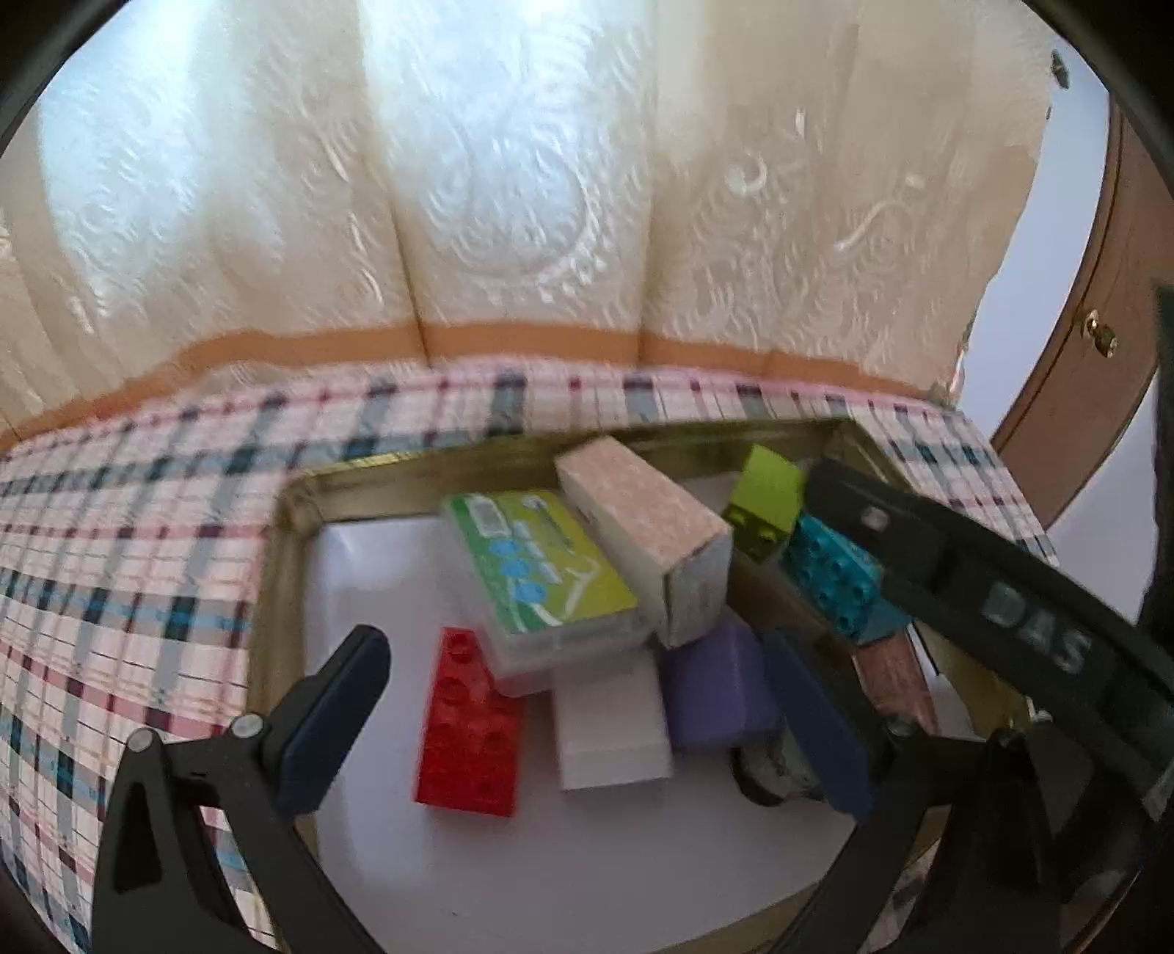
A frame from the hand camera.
which farther the pale pink-patterned box at column 646, row 544 or the cream curtain at column 514, row 184 = the cream curtain
line length the cream curtain at column 514, row 184 to the red brick at column 470, row 734 = 252 millimeters
the purple block at column 720, row 690 camera range = 128 millimeters
the pale pink-patterned box at column 646, row 544 aperture needed = 35 millimeters
the gold-rimmed tray at column 283, row 558 or the red brick at column 470, row 734 in front = the red brick
real distance the purple block at column 720, row 690 to the pale pink-patterned box at column 646, row 544 = 53 millimeters
the white block at column 613, row 723 z distance from camera = 132 millimeters
